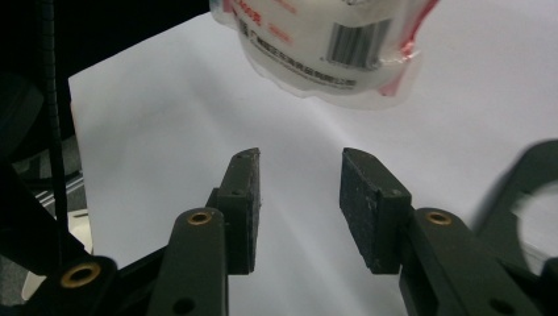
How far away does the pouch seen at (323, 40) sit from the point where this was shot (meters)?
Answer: About 0.118 m.
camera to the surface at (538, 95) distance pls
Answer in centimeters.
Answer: About 21.1 cm.
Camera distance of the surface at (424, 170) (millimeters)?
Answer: About 196 mm.
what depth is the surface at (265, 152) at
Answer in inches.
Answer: About 9.1 in.
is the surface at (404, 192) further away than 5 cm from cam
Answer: Yes.
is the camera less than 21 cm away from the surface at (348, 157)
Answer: Yes.
